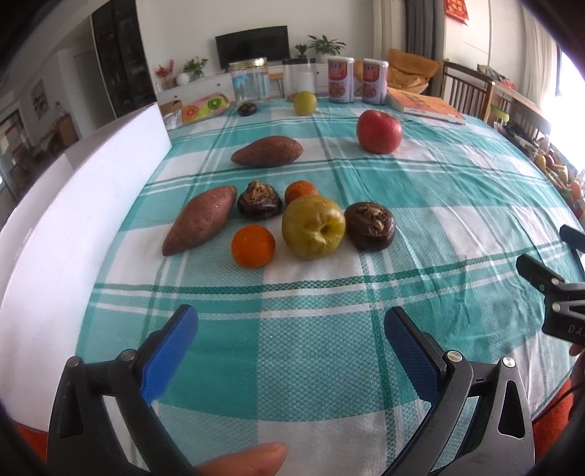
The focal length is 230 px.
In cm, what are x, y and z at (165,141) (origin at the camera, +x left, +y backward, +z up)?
(22.9, -34.2, 18.7)

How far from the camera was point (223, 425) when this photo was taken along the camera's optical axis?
4.03 inches

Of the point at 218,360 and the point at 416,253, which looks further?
the point at 416,253

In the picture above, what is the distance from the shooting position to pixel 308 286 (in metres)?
0.17

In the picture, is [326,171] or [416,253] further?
[326,171]

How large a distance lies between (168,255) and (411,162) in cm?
32.2

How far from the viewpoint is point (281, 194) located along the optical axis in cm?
23.6

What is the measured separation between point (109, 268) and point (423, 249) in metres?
0.32

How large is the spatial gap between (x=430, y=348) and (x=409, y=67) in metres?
2.52

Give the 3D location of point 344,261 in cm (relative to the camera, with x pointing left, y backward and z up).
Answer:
(-4.4, -17.6, -1.5)

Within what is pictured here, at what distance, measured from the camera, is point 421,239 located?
184mm

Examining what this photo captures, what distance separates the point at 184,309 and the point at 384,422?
13.3 centimetres

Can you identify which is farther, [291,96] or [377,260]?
[291,96]

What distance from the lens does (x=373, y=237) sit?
0.17 metres

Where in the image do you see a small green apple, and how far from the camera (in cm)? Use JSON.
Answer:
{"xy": [305, 102], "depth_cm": 37.5}

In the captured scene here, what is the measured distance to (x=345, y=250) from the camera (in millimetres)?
182

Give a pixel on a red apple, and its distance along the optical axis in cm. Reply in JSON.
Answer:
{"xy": [378, 132], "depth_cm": 25.4}

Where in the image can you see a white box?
[73,204]

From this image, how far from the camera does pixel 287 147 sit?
250mm

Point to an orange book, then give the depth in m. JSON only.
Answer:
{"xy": [424, 103], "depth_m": 0.421}

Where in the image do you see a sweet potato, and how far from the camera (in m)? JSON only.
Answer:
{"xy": [200, 219], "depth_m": 0.183}

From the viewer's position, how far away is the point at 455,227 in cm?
19.0

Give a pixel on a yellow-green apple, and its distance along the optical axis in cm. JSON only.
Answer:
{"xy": [314, 227], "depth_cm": 15.4}
